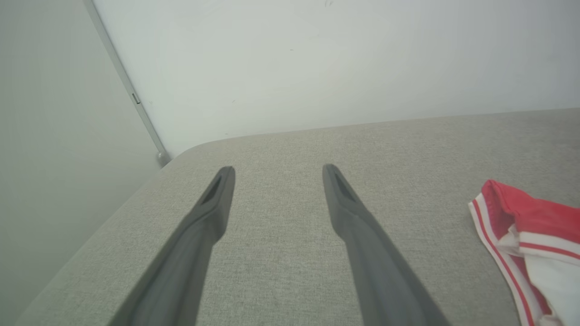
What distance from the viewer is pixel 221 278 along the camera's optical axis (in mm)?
222

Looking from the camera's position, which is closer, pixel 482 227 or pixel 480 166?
pixel 482 227

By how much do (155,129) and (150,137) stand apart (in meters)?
0.035

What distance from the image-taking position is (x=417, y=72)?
0.577m

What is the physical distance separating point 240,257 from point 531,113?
1.901 ft

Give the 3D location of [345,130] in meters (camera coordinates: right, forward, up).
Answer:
(0.117, 0.470, 0.055)

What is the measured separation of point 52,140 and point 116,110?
20.9 centimetres

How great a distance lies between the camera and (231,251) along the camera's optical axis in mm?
246

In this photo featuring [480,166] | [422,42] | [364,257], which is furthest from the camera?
[422,42]

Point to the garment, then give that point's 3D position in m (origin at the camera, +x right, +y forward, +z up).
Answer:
[521, 222], at (0.182, 0.164, -0.052)

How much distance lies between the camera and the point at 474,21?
0.500 metres

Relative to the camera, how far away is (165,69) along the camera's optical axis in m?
0.699

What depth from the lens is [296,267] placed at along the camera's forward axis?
0.218 m

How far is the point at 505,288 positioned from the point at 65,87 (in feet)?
2.956

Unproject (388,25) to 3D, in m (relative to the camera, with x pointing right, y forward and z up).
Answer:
(0.239, 0.534, 0.323)

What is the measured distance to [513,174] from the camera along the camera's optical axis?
26.5 cm

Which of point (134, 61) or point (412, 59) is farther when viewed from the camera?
point (134, 61)

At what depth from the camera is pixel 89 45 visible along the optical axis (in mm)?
605
